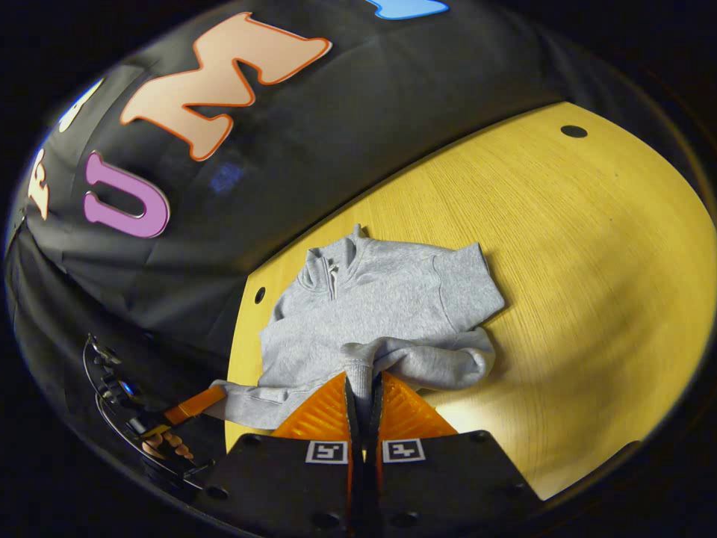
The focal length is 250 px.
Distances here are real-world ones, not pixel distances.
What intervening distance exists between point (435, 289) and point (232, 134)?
0.430 meters

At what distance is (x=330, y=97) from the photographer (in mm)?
289

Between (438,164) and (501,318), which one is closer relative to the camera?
(501,318)

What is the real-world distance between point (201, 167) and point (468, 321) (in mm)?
514

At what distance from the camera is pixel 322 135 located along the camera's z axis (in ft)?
1.147

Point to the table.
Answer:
[594,246]

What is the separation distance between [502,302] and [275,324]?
39.8 cm

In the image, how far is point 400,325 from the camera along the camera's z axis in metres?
0.278

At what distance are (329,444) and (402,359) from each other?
99 mm

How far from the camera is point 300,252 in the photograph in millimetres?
591

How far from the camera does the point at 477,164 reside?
0.362 m

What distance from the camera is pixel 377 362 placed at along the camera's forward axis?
145mm

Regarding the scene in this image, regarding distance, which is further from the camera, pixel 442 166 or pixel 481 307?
pixel 442 166

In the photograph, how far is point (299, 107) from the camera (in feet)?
0.985

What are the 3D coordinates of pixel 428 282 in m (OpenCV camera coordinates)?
(0.083, 0.017, 0.277)

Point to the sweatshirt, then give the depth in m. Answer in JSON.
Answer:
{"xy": [370, 299], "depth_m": 0.330}

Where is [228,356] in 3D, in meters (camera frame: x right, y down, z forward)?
(-0.524, 0.391, 0.805)

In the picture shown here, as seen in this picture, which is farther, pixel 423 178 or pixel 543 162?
pixel 423 178

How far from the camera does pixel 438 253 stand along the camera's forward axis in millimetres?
303
